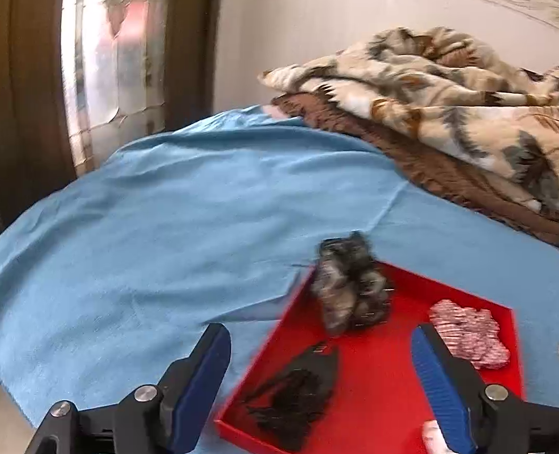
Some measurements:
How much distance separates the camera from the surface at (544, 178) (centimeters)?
It's 43.0cm away.
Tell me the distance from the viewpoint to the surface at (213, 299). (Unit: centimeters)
About 30.7cm from the camera.
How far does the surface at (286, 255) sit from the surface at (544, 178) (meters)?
approx 0.490m
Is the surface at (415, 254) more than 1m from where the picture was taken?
no
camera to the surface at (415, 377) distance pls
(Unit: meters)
0.247m or so.
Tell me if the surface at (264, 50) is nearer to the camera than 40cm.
no
